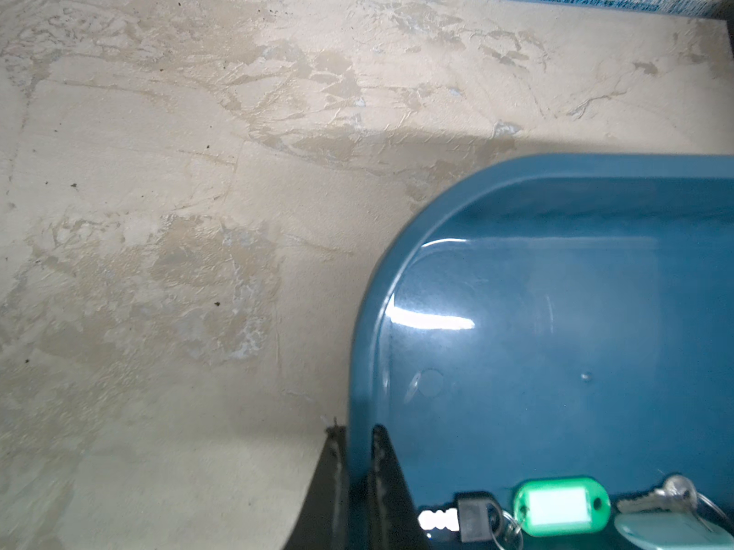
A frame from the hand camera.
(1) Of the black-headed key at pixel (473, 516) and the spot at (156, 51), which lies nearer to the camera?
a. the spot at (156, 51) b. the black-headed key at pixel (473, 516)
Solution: b
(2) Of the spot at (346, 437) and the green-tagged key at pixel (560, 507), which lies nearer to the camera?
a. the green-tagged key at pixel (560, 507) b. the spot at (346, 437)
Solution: b
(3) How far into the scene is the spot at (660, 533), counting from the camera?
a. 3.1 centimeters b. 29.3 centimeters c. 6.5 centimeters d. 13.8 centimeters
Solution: d
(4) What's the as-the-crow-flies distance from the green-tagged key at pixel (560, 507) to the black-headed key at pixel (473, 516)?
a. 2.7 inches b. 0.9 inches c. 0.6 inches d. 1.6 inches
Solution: d
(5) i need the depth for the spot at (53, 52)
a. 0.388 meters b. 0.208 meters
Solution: b
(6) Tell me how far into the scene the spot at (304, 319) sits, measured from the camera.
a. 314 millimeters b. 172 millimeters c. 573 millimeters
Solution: b
